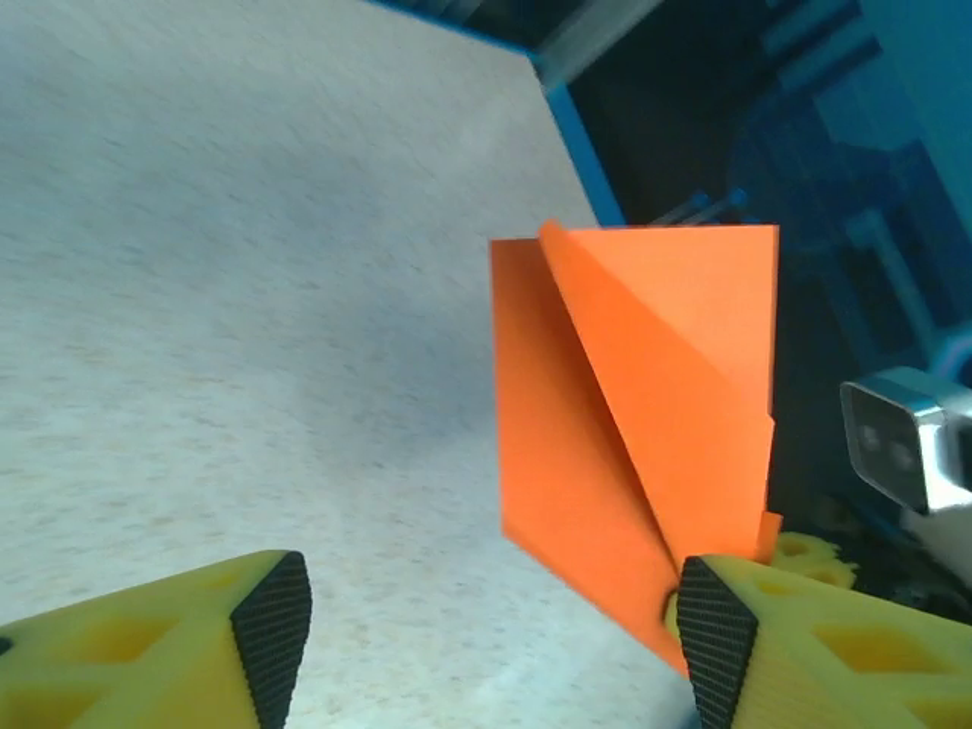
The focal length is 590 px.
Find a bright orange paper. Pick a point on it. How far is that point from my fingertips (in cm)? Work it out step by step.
Where the fingertips would meet: pixel (493, 581), depth ~ 9.3 cm
Bright orange paper: pixel (632, 378), depth ~ 17.8 cm
Ahead = object depth - fingertip depth = 17.8 - 9.3 = 8.5 cm
Right of the fingertips ~ 4.3 cm
Down from the fingertips ~ -3.0 cm
Total distance = sqrt(ahead**2 + right**2 + down**2) = sqrt(8.5**2 + 4.3**2 + (-3.0)**2) = 10.0 cm
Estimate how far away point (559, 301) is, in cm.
18.7
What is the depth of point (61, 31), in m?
0.348
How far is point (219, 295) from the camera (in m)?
0.358
